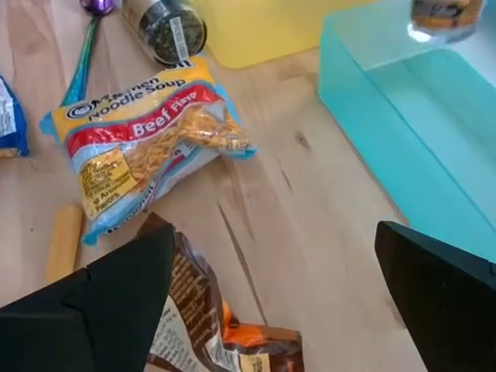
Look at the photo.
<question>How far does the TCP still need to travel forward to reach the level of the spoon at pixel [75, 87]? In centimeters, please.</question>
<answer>approx. 20.7 centimeters</answer>
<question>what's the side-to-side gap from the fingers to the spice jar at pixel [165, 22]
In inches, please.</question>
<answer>3.2 inches to the left</answer>
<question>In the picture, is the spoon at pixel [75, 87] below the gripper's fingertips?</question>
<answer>nope</answer>
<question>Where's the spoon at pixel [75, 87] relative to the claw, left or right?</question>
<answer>left</answer>
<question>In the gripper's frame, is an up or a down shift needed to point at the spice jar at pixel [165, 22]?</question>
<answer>up</answer>
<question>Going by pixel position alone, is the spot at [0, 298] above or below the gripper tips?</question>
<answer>below</answer>
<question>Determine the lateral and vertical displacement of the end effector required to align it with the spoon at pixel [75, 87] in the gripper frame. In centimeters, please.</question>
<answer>16.5 centimeters to the left / 3.1 centimeters up</answer>
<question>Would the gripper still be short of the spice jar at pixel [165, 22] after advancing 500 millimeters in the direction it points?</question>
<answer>nope</answer>
